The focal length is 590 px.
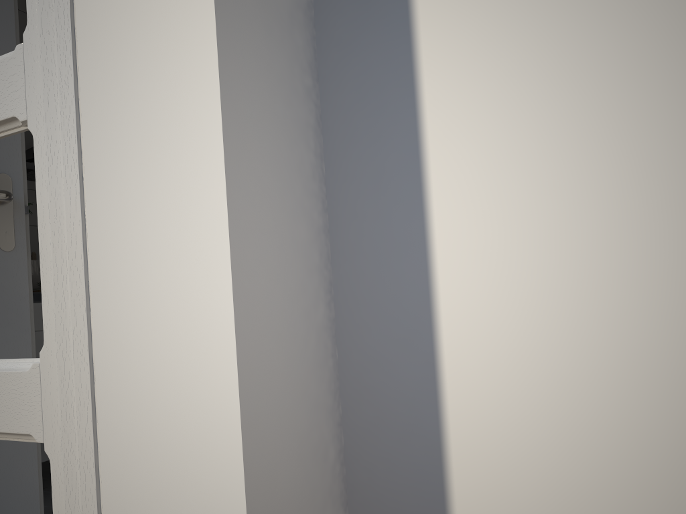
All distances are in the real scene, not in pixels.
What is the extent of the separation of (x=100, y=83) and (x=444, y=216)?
1.38ft

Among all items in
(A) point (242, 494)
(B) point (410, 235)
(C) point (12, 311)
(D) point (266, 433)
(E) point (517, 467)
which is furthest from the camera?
(C) point (12, 311)

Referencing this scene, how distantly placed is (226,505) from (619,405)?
1.36ft

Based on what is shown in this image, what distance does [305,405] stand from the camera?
688 millimetres

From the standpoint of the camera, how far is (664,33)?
0.60 meters

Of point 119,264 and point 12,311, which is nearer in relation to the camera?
point 119,264

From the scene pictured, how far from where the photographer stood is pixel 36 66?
0.80 meters

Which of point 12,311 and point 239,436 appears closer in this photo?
point 239,436

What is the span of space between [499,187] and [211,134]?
32cm

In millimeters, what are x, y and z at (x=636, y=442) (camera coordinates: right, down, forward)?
(300, 166, 608)

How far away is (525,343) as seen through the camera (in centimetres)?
66

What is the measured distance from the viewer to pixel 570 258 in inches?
25.1

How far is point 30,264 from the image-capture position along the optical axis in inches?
67.5

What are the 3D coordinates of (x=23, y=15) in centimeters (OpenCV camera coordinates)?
(-171, -142, 318)

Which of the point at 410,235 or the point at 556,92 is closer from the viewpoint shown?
the point at 556,92

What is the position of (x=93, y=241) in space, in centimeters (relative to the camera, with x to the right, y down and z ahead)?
(-28, -4, 67)

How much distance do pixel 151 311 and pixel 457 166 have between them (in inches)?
15.0

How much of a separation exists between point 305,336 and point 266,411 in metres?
0.11

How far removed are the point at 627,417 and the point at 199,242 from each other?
0.47 m

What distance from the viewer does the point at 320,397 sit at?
2.36 ft

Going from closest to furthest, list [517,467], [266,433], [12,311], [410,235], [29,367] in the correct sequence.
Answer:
[266,433]
[517,467]
[410,235]
[29,367]
[12,311]

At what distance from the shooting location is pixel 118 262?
2.15ft

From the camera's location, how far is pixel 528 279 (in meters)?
0.66
